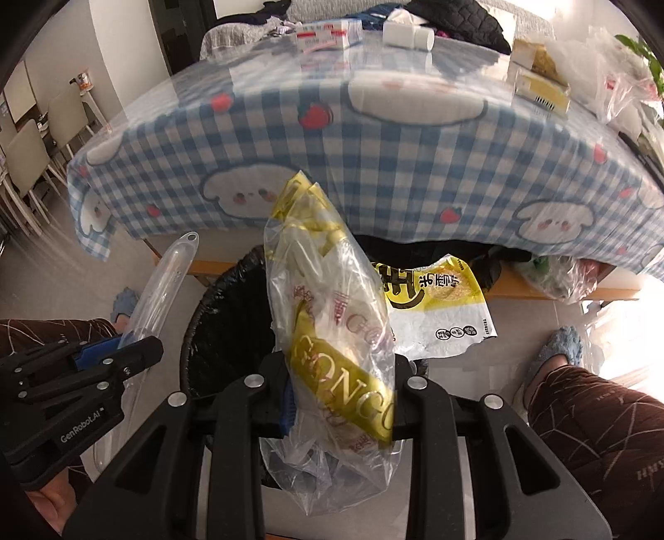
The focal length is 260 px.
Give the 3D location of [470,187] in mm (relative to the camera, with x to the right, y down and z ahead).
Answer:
(118, -74, 199)

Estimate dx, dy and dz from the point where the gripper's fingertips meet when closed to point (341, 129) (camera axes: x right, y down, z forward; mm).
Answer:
(1, -142, 42)

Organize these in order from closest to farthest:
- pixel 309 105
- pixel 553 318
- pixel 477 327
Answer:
pixel 477 327 < pixel 309 105 < pixel 553 318

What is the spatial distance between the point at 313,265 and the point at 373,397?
0.151ft

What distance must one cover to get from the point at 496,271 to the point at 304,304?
39.5 cm

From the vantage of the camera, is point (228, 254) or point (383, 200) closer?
point (383, 200)

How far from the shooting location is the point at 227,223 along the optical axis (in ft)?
0.935

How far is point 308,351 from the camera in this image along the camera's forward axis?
7.8 cm

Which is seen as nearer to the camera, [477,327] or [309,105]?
[477,327]

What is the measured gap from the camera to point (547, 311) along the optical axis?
49.3 centimetres

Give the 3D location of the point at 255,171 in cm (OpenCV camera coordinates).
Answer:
(-7.6, -9.1, 21.4)

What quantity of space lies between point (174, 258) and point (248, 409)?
16.1 centimetres

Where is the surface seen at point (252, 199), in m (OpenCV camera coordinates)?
(-0.088, -0.073, 0.245)

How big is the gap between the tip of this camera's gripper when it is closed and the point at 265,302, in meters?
0.252

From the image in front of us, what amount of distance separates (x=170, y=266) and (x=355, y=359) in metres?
0.168

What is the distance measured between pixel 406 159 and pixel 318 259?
5.75 inches

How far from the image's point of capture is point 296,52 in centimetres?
24.6

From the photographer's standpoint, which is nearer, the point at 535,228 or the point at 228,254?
the point at 535,228

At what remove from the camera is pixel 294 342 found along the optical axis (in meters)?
0.082

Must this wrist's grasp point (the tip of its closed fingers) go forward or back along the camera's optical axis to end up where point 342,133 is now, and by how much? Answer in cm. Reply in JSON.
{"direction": "forward", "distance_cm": 4.5}

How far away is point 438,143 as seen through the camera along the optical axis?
0.552 ft

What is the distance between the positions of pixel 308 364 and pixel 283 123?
174mm

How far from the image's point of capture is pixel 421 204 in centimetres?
22.5

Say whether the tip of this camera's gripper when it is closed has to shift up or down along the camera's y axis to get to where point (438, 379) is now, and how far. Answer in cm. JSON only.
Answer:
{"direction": "down", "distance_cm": 18.2}

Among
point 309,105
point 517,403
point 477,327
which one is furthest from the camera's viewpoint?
point 517,403

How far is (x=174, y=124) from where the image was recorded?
6.57 inches

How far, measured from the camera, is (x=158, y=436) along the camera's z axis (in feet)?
0.154
